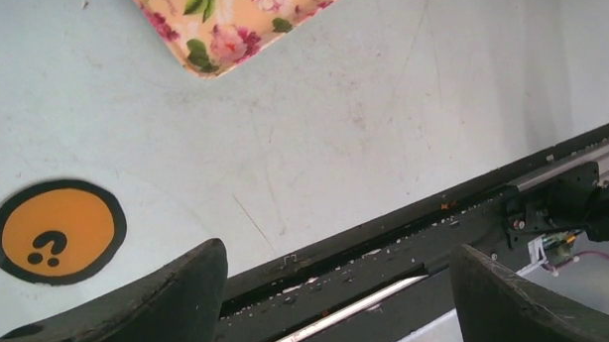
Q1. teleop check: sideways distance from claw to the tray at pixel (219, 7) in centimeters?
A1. Left by 9.9 cm

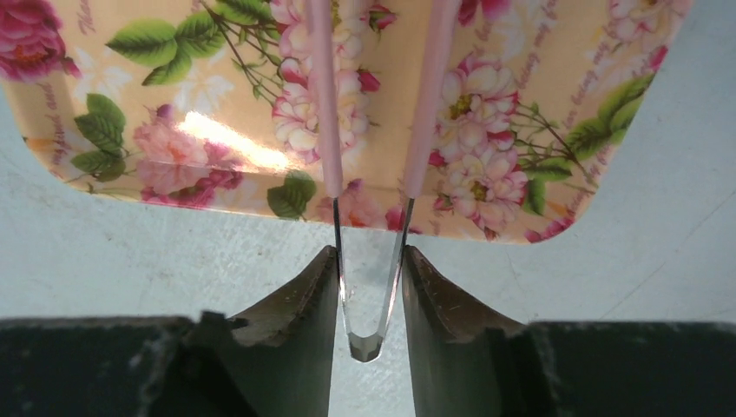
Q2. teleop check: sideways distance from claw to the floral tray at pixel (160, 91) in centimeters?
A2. Left by 7.8 cm

